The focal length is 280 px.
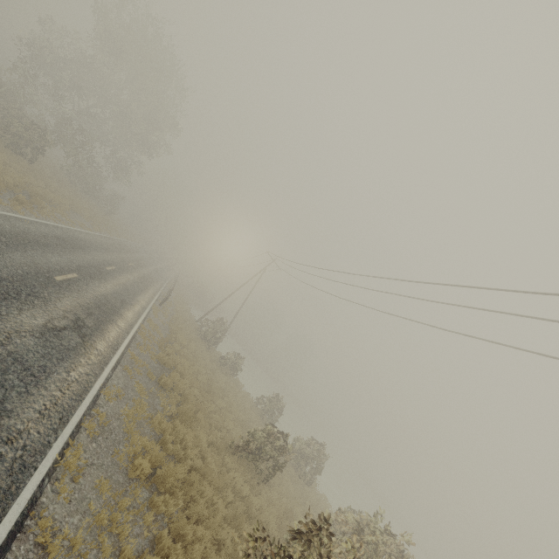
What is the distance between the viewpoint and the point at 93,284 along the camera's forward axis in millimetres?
13781

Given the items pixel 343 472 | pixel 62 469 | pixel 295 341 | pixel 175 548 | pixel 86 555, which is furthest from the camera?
pixel 295 341

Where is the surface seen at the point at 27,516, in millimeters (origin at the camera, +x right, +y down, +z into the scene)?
(-3958, 3725, 4391)

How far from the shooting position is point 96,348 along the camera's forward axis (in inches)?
378

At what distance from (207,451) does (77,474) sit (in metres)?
6.70

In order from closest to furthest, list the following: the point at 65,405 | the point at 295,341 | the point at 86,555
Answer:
1. the point at 86,555
2. the point at 65,405
3. the point at 295,341

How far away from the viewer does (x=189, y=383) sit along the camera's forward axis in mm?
14844

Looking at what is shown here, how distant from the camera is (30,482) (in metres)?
4.70

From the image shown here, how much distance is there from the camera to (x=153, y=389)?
37.1 feet

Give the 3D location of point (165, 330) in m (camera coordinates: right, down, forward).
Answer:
(-7.99, 3.58, 19.59)

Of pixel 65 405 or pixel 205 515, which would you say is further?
pixel 205 515

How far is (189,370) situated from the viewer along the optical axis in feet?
53.8

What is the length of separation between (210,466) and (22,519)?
22.6 ft

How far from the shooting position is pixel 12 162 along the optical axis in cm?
1956

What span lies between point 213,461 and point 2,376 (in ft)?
24.6

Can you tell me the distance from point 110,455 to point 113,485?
0.78 metres

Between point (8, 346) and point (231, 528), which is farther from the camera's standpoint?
point (231, 528)

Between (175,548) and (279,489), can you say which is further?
(279,489)

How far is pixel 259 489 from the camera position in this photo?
456 inches

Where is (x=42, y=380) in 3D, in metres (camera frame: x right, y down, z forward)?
(-5.52, 2.35, 6.51)

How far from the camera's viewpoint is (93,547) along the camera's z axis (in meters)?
4.90

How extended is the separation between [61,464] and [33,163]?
94.0 ft
